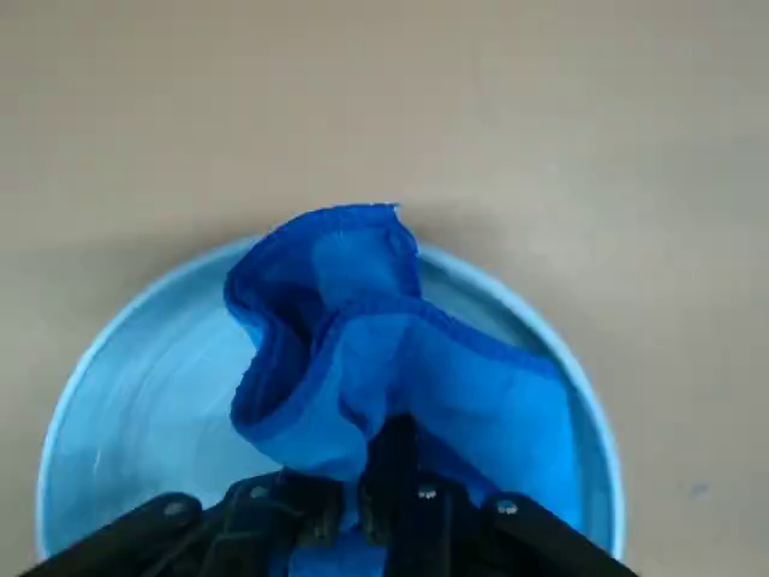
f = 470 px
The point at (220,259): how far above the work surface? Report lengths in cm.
2.4 centimeters
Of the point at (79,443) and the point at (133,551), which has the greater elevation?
the point at (133,551)
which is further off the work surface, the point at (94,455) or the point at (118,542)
the point at (118,542)
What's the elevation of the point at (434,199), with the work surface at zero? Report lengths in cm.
0.0 centimeters
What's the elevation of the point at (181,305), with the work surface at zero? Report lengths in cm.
1.7 centimeters
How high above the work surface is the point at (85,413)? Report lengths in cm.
2.0 centimeters
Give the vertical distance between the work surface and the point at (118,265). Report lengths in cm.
0.0 centimeters
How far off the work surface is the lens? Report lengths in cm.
17.3 centimeters
